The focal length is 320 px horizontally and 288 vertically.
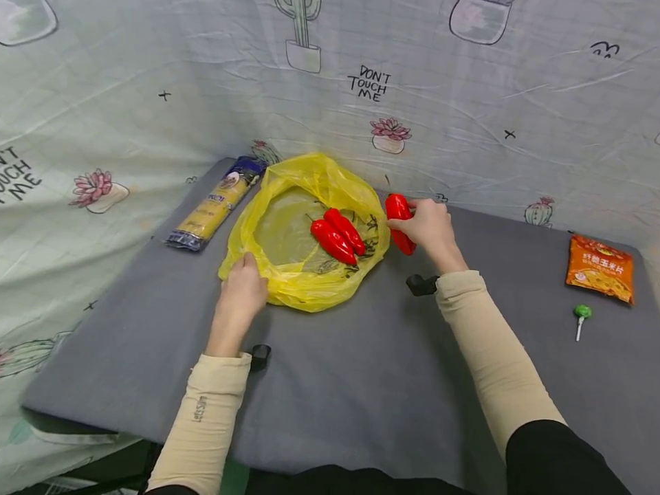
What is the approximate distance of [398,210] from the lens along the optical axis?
55.4 centimetres

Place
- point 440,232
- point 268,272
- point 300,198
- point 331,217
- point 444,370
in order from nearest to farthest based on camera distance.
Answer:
point 440,232 → point 444,370 → point 268,272 → point 331,217 → point 300,198

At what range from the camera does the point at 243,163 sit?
29.23 inches

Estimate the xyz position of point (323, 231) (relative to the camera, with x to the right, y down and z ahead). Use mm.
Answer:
(-12, -34, 639)

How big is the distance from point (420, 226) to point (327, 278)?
0.212 metres

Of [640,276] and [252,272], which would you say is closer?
[252,272]

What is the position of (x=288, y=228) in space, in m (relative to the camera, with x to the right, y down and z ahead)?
(-0.084, -0.043, 0.679)

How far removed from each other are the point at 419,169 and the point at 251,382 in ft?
1.763

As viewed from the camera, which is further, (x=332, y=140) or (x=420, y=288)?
(x=332, y=140)

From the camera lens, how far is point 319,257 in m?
0.641

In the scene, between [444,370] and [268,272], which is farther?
[268,272]

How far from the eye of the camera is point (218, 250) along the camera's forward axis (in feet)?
2.116

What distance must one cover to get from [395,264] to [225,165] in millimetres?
513

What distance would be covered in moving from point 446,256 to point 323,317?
252mm

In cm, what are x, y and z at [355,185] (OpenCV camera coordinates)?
(5.3, -14.2, 67.0)

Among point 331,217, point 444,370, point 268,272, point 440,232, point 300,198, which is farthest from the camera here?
point 300,198

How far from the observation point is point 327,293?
0.556 metres

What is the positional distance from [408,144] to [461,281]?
35.7 cm

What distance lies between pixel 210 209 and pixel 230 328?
335 mm

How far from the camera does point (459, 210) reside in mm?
743

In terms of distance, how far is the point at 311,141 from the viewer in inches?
27.96

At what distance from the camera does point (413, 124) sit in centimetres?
59.5

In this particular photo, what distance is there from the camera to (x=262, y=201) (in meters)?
0.679
